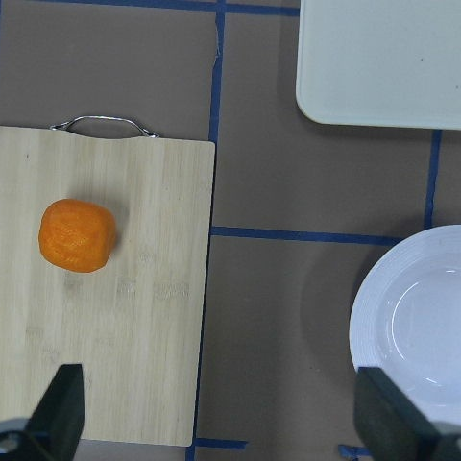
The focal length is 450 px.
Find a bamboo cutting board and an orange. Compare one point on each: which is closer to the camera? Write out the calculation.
Bamboo cutting board: at (125, 321), depth ≈ 48.4 cm
Orange: at (78, 230), depth ≈ 41.2 cm
Comparison: 41.2 < 48.4
Closer to the camera: orange
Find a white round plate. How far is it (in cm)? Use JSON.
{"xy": [413, 317], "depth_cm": 48.9}
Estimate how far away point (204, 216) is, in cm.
48.0
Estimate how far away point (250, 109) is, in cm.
48.1
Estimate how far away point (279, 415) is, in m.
0.498
